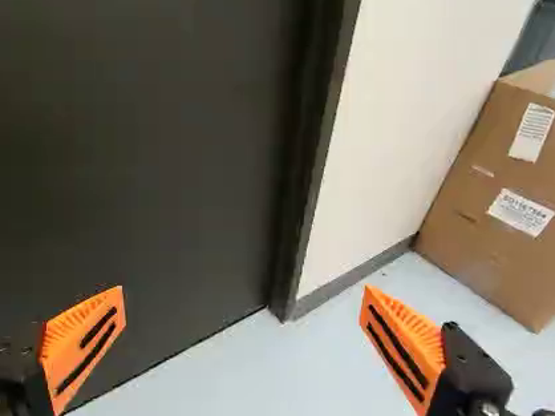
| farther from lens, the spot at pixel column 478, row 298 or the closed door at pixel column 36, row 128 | spot at pixel column 478, row 298 |
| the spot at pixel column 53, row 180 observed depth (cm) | 46.3 |
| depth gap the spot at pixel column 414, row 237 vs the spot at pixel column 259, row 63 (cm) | 78.8 |
